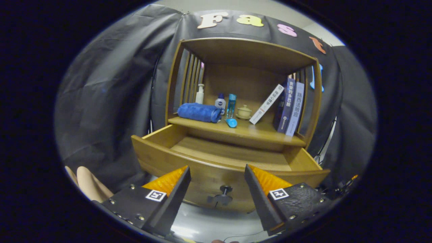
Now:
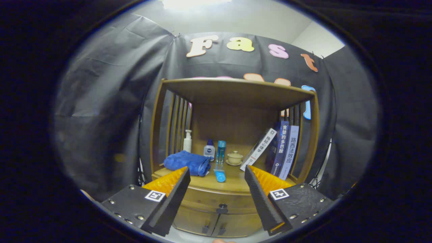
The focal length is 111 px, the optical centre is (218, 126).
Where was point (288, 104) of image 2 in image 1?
[294, 67]
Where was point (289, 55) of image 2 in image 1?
[297, 35]
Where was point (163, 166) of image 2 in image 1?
[177, 115]
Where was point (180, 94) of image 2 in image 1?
[195, 53]
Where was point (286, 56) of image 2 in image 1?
[294, 35]
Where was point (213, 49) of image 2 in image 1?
[223, 22]
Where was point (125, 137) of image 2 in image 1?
[137, 99]
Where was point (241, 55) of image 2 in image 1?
[251, 28]
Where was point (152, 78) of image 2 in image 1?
[164, 46]
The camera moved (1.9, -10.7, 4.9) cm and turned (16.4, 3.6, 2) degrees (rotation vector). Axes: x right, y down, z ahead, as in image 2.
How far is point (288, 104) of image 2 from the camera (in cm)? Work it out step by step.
In image 1: (294, 67)
Lens distortion: too large to triangulate
Estimated depth ≈ 43.2 cm
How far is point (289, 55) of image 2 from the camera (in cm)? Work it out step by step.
In image 1: (297, 35)
Lens distortion: too large to triangulate
Estimated depth ≈ 61.2 cm
